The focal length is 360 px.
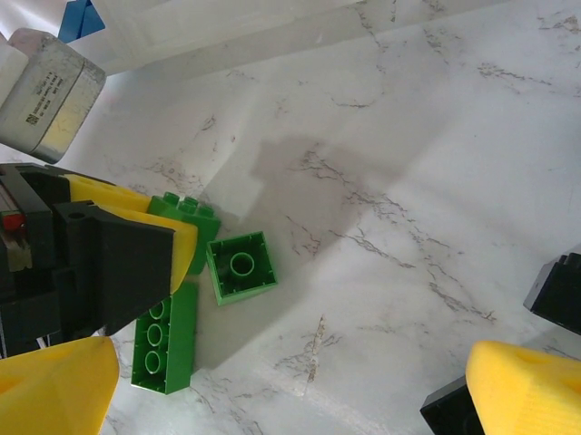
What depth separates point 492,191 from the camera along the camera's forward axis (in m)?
0.157

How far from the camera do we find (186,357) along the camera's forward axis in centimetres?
21.7

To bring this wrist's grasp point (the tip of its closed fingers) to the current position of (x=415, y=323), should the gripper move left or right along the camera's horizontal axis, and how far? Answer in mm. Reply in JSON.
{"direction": "right", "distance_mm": 57}

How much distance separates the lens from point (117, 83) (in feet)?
1.007

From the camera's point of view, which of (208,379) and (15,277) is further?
(208,379)

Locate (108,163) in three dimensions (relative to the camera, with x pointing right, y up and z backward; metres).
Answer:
(-0.152, 0.048, -0.298)

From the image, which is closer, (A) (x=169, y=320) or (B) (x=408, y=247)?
(B) (x=408, y=247)

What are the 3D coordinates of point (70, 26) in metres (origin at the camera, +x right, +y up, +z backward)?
(-0.180, 0.159, -0.290)

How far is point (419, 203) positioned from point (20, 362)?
0.520 feet

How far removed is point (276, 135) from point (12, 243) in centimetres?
14.2

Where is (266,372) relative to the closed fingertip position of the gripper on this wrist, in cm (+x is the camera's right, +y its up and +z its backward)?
(-1.4, -4.9, -10.6)

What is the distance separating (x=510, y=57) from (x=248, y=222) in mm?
158

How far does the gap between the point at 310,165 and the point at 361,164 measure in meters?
0.031

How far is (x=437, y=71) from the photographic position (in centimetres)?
17.6

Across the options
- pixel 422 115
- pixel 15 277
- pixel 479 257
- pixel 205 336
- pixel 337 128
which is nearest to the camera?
pixel 15 277

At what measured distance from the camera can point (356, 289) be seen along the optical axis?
0.181 m

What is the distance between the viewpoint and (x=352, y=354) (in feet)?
0.582

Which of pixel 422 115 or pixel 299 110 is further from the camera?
pixel 299 110

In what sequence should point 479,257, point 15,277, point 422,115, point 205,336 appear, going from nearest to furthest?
1. point 15,277
2. point 479,257
3. point 422,115
4. point 205,336

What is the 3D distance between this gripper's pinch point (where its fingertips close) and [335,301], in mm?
95

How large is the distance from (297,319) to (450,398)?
0.277ft

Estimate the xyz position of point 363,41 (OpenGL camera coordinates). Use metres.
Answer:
(0.041, 0.100, -0.197)

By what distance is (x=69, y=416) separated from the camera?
0.248 feet

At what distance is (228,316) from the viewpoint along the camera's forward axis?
21.7cm

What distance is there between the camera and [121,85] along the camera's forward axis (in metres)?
0.304

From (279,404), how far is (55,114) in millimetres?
172

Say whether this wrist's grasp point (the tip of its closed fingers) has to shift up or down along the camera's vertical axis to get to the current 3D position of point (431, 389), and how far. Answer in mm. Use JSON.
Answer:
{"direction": "down", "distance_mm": 39}
